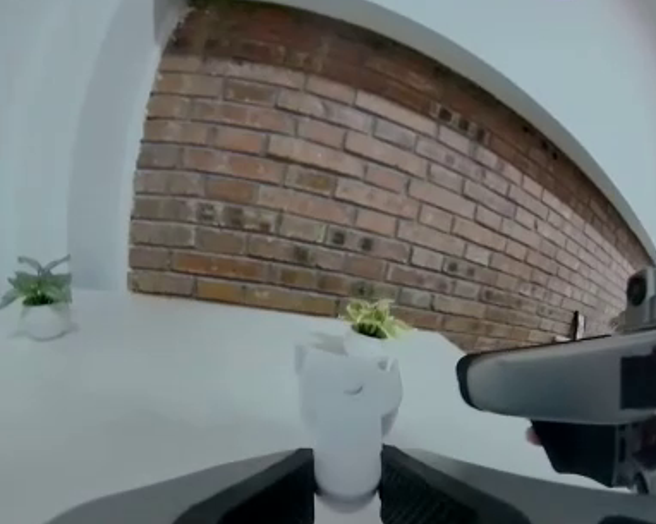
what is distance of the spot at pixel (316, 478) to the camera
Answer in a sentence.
I'd say 8 centimeters.
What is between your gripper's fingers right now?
A white object
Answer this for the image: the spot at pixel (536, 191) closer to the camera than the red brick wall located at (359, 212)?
No
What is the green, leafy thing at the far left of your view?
A small potted plant
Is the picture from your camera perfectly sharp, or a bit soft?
A bit soft
